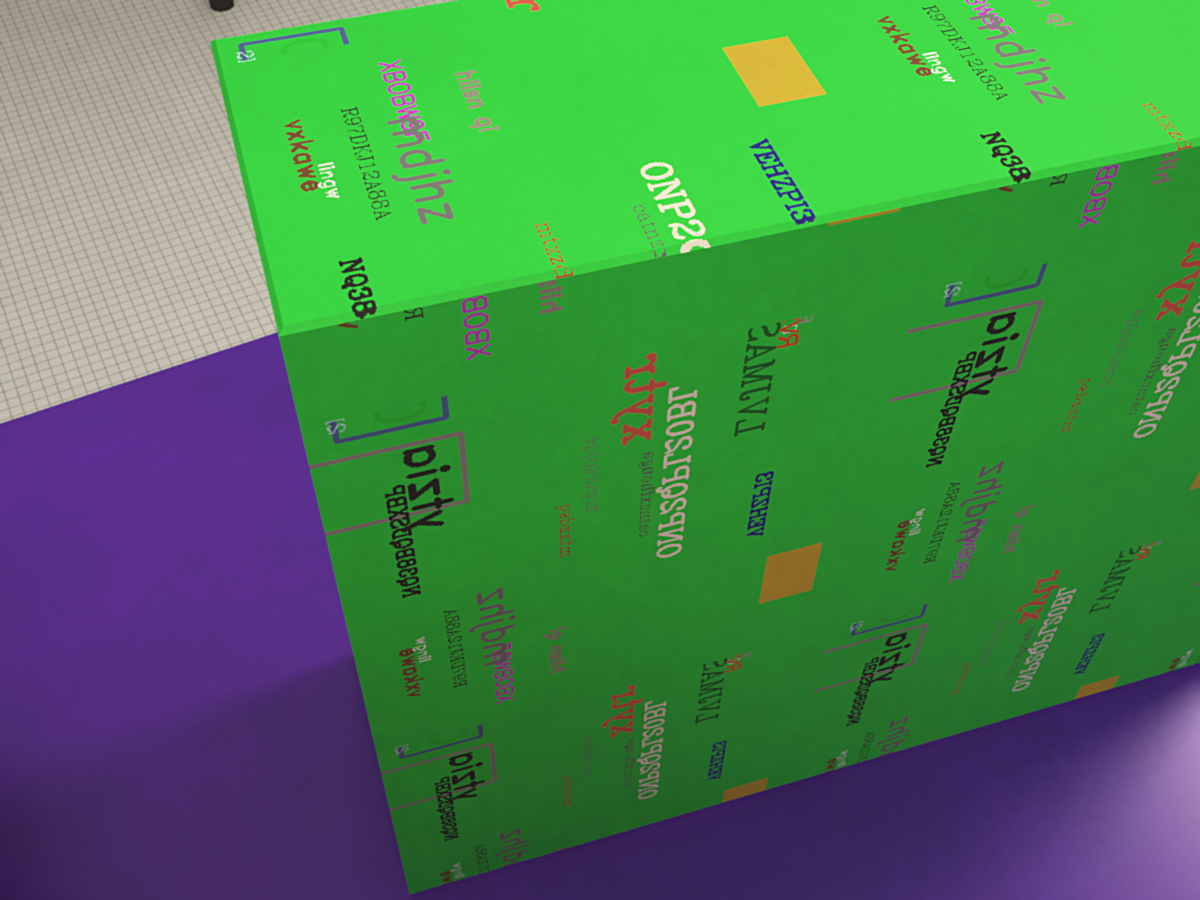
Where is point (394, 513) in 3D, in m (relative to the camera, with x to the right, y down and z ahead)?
(-0.028, 0.009, 0.192)

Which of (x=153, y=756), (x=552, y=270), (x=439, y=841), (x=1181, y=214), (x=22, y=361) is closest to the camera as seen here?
(x=552, y=270)

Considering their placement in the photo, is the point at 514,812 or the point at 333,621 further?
the point at 333,621

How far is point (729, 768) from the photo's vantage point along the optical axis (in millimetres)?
289

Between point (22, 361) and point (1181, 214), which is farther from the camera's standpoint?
point (22, 361)

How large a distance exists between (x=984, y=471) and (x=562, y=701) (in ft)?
0.272

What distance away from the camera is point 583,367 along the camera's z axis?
0.181 metres

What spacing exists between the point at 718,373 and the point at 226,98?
7.7 cm

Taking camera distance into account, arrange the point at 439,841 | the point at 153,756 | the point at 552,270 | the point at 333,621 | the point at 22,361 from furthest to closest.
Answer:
1. the point at 22,361
2. the point at 333,621
3. the point at 153,756
4. the point at 439,841
5. the point at 552,270

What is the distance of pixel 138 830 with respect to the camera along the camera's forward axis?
0.297 meters

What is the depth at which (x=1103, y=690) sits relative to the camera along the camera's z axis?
320 millimetres

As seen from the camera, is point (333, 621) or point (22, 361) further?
point (22, 361)

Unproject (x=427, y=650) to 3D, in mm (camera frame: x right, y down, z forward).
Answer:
(-27, 32, 220)

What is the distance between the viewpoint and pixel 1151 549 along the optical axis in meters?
0.273

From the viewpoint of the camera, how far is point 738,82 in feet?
0.630

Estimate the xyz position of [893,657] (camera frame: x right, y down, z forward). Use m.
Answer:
(0.058, 0.041, 0.274)

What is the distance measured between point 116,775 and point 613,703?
12.3 centimetres

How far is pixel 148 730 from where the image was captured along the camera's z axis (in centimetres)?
31.2

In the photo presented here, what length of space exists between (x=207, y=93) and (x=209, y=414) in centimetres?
123.7

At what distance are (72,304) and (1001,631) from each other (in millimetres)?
1180

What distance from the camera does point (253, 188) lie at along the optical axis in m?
0.176

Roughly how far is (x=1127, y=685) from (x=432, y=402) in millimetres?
213

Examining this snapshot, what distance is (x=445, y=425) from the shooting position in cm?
18.2
